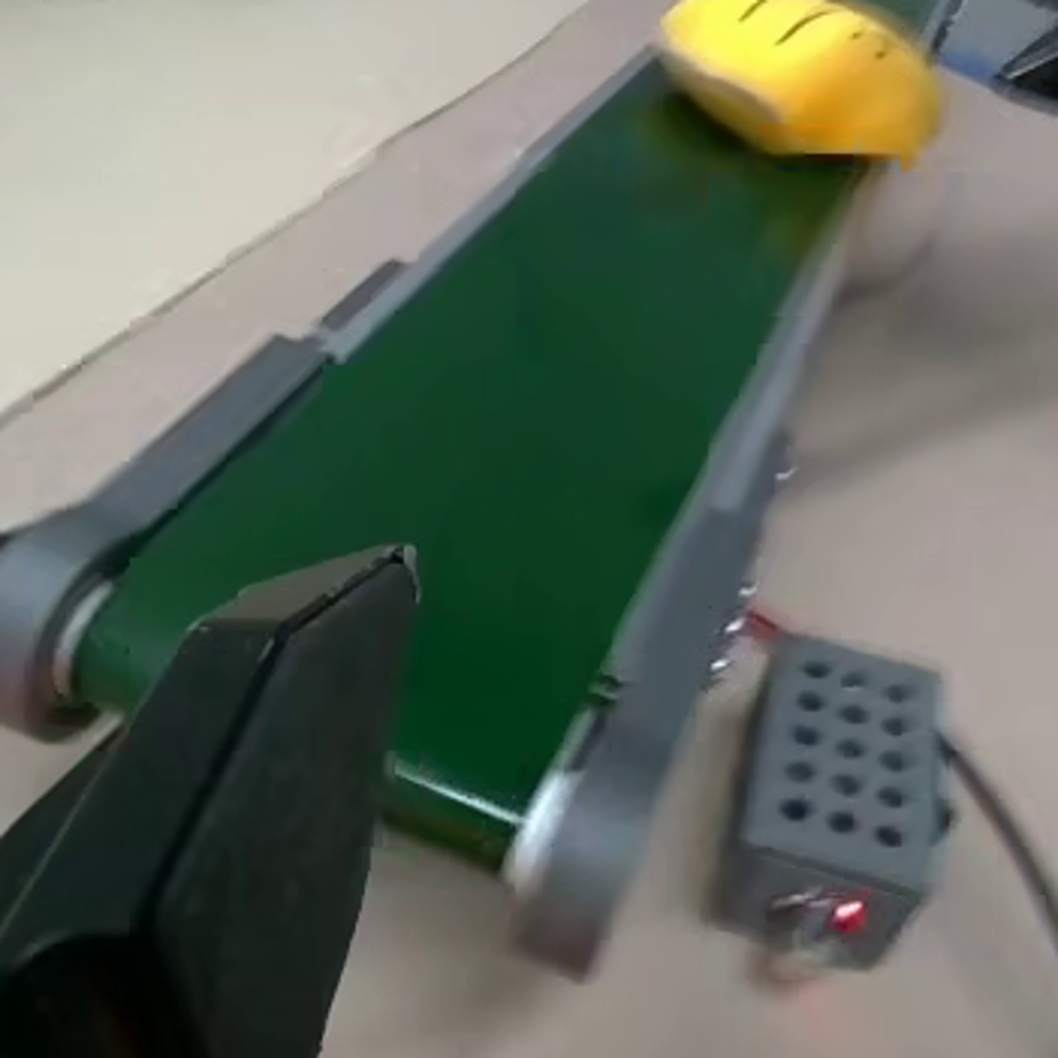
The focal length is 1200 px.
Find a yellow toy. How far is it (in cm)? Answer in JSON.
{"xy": [797, 64], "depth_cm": 31.9}
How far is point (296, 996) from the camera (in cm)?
7.4
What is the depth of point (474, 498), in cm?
21.6
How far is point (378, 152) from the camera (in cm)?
43.7
